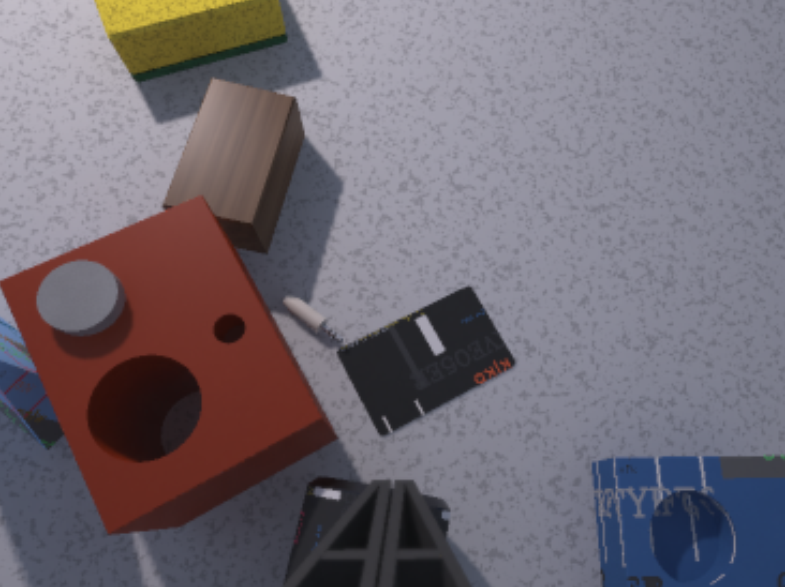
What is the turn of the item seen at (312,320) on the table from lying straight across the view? About 38°
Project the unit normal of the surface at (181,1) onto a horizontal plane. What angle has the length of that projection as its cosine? About 90°
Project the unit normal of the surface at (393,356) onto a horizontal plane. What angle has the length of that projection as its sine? About 0°
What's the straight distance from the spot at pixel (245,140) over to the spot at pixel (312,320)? About 10.2 centimeters
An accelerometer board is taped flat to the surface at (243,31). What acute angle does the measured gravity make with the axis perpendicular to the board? About 89°
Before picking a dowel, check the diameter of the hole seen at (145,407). About 4.3 centimeters
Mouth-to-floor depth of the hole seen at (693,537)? About 1.6 centimeters
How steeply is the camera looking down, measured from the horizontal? About 69°
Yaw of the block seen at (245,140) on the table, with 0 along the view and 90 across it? About 12°
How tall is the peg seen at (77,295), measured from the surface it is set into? About 0.7 centimeters
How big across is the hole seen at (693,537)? About 4.4 centimeters
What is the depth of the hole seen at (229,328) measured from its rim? About 1.6 centimeters
